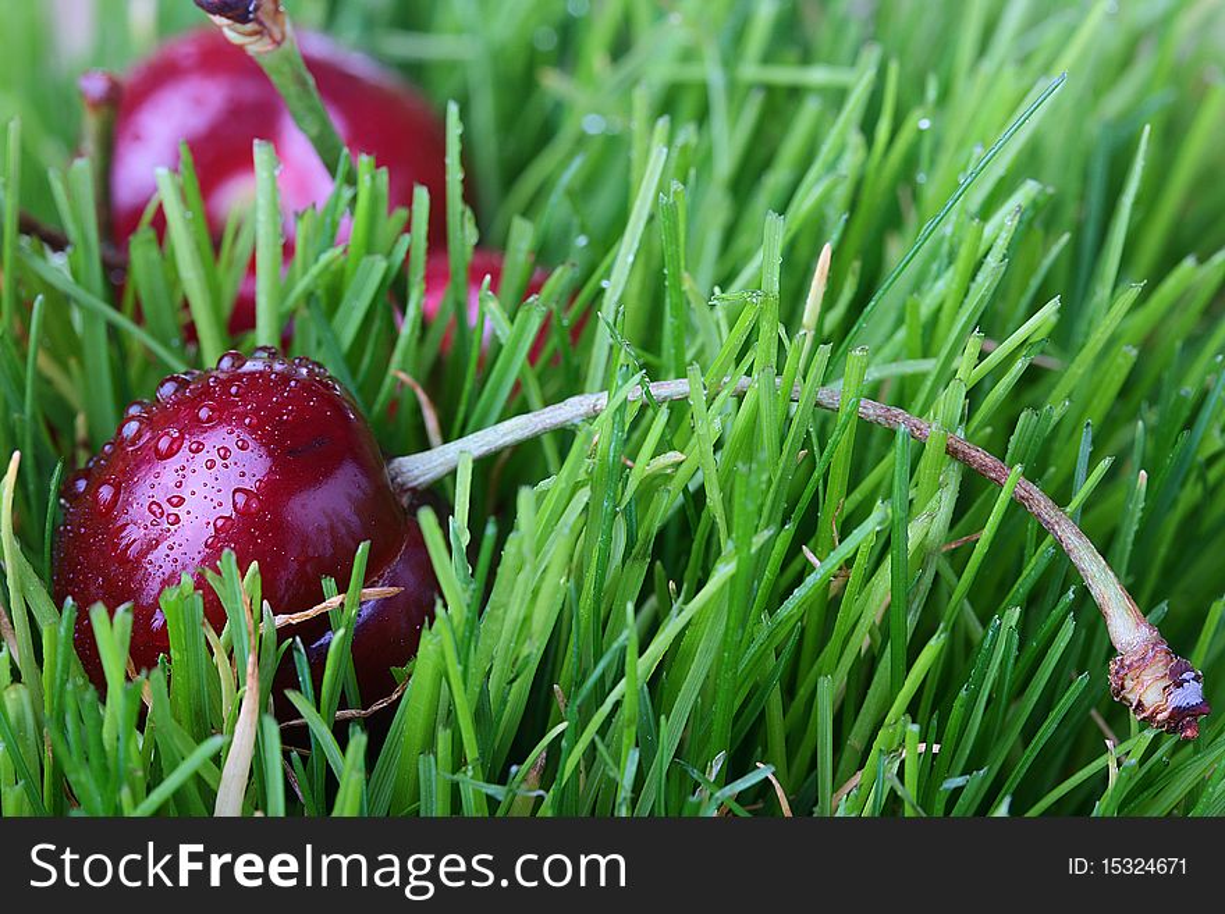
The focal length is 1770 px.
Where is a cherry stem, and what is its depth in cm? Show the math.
Pixel: (1122, 616)
Edge pixels: (393, 461), (1200, 678)
Size in pixels = √((1200 − 393)² + (678 − 461)²) = 836 px
Physical size ≈ 4.9 cm
Depth = focal length × physical size / size in pixels = 1770 × 4.9 / 836 = 10.4 cm
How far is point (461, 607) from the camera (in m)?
0.099
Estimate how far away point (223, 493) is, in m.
0.107
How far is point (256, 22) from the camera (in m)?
0.119
